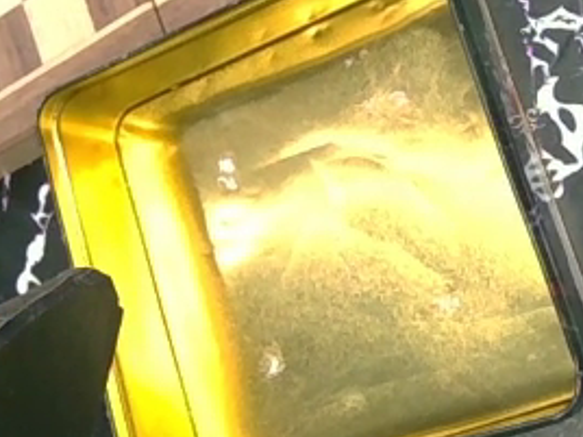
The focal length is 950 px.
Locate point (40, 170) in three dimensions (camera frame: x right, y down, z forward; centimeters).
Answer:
(-11.1, -2.2, 44.2)

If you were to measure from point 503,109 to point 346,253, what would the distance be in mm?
97

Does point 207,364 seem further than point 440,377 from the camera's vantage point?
Yes

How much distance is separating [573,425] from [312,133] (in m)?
0.149

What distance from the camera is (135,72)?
37.5 cm

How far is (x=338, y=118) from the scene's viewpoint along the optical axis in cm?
37.2

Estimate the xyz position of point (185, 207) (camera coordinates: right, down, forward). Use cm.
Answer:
(-4.2, -0.5, 40.4)

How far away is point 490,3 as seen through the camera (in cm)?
34.8

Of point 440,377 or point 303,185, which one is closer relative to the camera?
point 440,377

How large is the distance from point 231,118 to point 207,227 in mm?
46

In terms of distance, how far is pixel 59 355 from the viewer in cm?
13.3

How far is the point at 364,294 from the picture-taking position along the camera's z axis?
36.6 cm

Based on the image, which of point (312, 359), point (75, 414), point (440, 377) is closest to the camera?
point (75, 414)

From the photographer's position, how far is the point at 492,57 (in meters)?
0.321

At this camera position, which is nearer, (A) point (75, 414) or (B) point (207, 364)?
(A) point (75, 414)

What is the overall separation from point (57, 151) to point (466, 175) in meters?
0.156

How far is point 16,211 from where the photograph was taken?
0.447 metres

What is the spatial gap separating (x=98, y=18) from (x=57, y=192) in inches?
3.11

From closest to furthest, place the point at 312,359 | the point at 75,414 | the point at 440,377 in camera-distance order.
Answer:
the point at 75,414, the point at 440,377, the point at 312,359

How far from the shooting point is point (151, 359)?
38.2 centimetres

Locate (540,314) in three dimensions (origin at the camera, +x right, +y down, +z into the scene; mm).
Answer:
(90, 35, 334)

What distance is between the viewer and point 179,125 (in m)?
0.404

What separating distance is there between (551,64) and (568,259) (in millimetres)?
74
